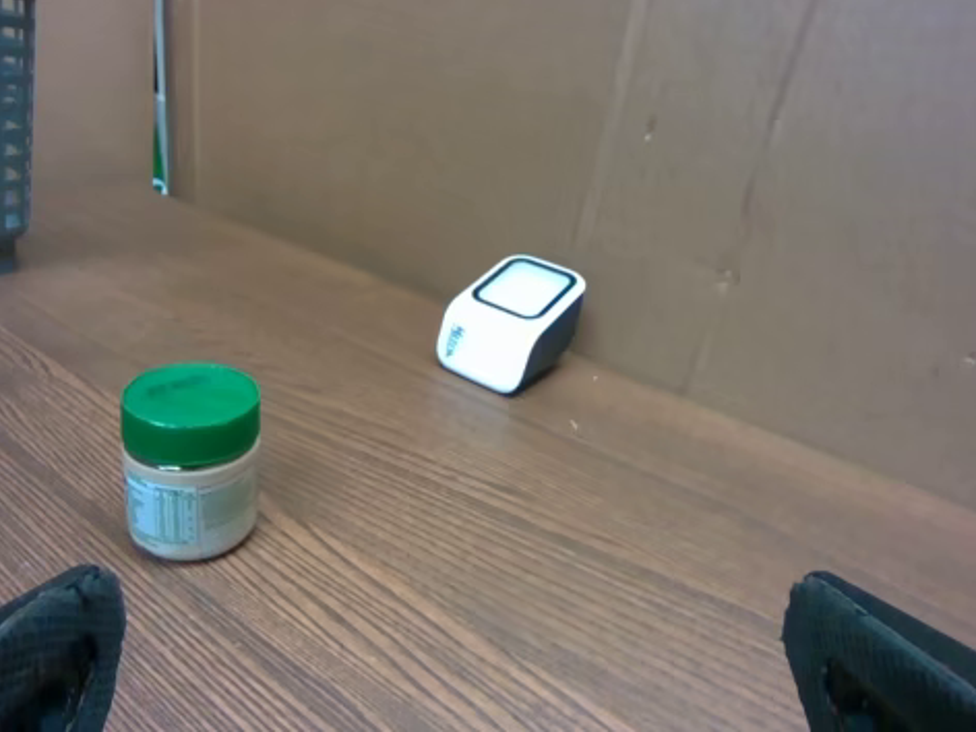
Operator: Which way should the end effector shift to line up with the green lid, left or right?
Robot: Left.
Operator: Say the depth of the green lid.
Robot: 0.330m.
